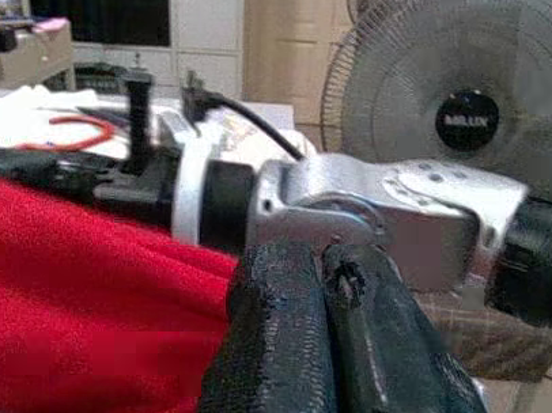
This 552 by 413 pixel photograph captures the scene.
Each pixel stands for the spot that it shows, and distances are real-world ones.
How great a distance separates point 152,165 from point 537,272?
183 millimetres

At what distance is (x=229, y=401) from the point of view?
0.206 ft

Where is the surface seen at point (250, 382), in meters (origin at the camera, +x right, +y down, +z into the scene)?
(-0.003, 0.020, 0.062)

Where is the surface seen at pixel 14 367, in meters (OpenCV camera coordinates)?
(-0.082, 0.051, 0.170)

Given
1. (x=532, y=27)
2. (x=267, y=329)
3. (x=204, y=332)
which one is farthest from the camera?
(x=532, y=27)

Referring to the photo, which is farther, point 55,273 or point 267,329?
point 55,273

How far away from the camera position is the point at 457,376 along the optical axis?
0.063 m

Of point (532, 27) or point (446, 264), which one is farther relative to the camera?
point (532, 27)

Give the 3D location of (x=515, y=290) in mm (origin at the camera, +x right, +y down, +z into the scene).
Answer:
(107, 37, 243)

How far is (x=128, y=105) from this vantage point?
0.261 metres

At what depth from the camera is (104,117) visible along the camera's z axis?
26.29 inches

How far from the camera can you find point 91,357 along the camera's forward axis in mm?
172

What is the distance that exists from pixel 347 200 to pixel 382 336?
184 millimetres

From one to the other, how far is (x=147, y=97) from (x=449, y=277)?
0.166 m

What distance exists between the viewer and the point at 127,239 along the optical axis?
180 mm

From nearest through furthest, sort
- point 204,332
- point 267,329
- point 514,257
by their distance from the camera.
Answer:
point 267,329 < point 204,332 < point 514,257

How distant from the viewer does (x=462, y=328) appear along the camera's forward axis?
1000 mm

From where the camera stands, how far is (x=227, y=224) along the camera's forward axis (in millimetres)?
257

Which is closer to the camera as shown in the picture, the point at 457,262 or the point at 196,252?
the point at 196,252

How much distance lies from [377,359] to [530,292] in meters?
0.205

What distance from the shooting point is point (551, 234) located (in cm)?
23.8

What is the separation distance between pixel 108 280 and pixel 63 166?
0.356 ft

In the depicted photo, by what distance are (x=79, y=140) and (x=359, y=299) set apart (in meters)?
0.570
